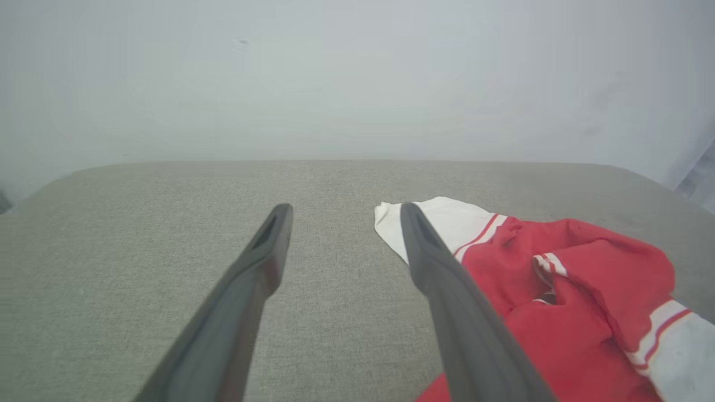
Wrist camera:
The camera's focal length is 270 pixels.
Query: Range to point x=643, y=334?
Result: I'd say 17.3 centimeters.
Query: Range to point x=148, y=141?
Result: I'd say 56.9 centimeters.
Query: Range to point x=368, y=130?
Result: I'd say 62.0 centimeters.
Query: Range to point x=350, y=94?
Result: I'd say 57.1 centimeters.
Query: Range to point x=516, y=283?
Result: I'd say 23.1 centimeters.
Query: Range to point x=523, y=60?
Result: I'd say 57.9 centimeters.
